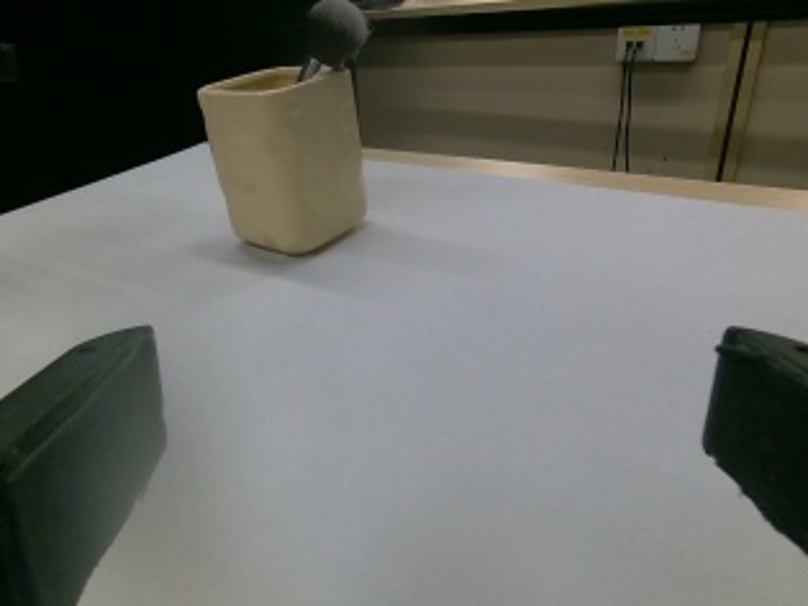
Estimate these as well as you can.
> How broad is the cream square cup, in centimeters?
Approximately 9.8 centimeters
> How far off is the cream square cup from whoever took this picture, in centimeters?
Approximately 32.8 centimeters
